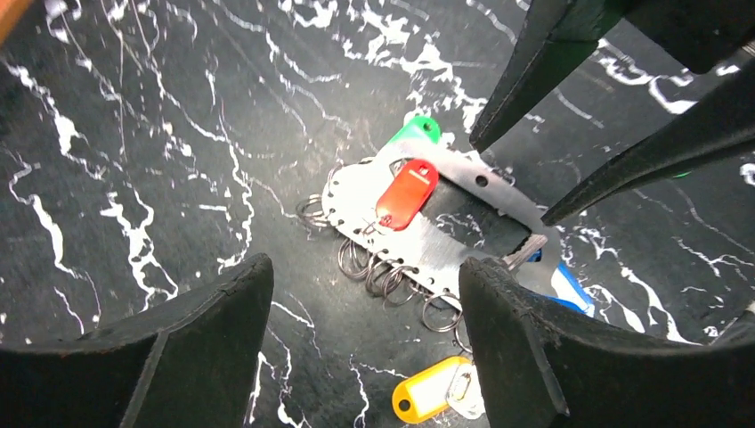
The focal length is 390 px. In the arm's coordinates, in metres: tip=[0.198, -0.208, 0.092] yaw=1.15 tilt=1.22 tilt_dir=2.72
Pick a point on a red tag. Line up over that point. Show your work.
Red tag: pixel (404, 196)
Where the gripper would land: (365, 292)
Error right in the image ≈ 0.022 m
Error up in the image ≈ 0.053 m
Image right, in the arm's axes = (cos(yaw), sin(yaw)) = (cos(1.15), sin(1.15)) = (0.408, 0.913)
Image up, in the arm's axes = (-sin(yaw), cos(yaw)) = (-0.913, 0.408)
Move = error right × image right + error up × image up = 0.022 × (0.408, 0.913) + 0.053 × (-0.913, 0.408) = (-0.039, 0.042) m
Goal = tip + move = (0.198, -0.208) + (-0.039, 0.042) = (0.159, -0.166) m
Distance to move = √((-0.039)² + 0.042²) = 0.057 m
Already lined up (within 0.02 m)? 0.057 ≥ 0.02, so no
